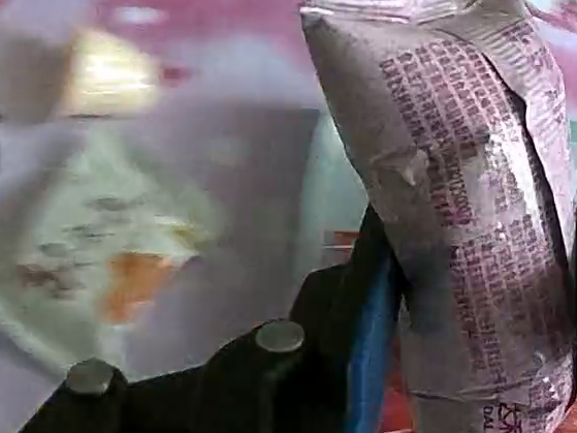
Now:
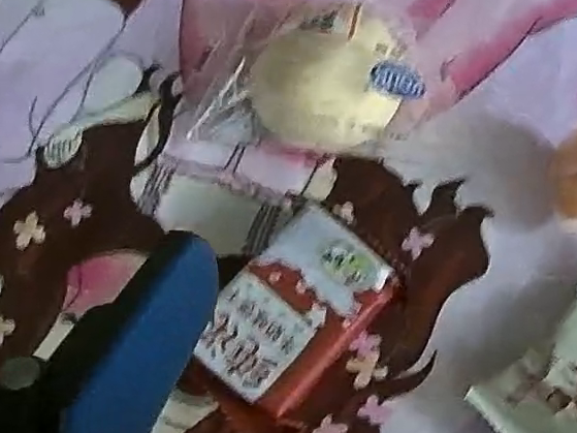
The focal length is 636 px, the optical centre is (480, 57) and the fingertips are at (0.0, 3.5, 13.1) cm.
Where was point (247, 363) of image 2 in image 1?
out of view
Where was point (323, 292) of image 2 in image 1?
out of view
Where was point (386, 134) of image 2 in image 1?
out of view
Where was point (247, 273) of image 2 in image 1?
out of view
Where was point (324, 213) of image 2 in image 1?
out of view
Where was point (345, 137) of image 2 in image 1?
out of view
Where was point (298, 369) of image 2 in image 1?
out of view
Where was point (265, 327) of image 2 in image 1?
out of view
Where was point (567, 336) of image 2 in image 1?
[36, 220]
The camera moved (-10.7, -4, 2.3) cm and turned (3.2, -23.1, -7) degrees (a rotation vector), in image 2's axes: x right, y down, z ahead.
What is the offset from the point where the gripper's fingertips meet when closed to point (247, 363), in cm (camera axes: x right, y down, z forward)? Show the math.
Same point in image 1: out of view, so can't triangulate
Estimated depth ≈ 16.6 cm
Right of the camera ≈ -7.0 cm
Down from the camera ≈ 9.2 cm
Offset = (right, down, depth) - fingertips = (-7.0, 9.2, 16.6) - (0.0, 3.5, 13.1) = (-7.0, 5.7, 3.5) cm
Would closing now pinch that exact spot? no
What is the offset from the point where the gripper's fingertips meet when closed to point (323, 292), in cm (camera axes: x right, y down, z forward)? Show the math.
Same point in image 1: out of view, so can't triangulate
Estimated depth ≈ 18.3 cm
Right of the camera ≈ -4.8 cm
Down from the camera ≈ 7.3 cm
Offset = (right, down, depth) - fingertips = (-4.8, 7.3, 18.3) - (0.0, 3.5, 13.1) = (-4.8, 3.8, 5.2) cm
Would closing now pinch that exact spot? no
